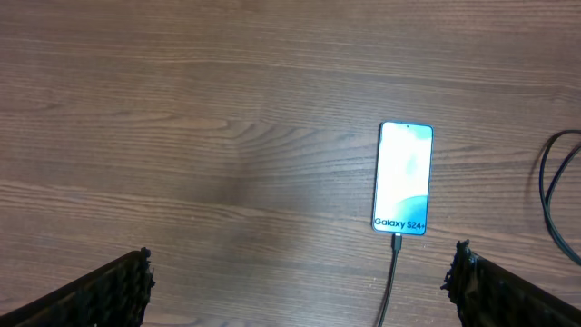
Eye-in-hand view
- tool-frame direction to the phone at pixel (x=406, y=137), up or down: down
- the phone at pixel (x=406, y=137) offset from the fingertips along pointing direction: 32.6 cm
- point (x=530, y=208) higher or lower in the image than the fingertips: higher
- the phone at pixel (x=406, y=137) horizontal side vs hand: right
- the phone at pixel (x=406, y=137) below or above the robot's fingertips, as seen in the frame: above
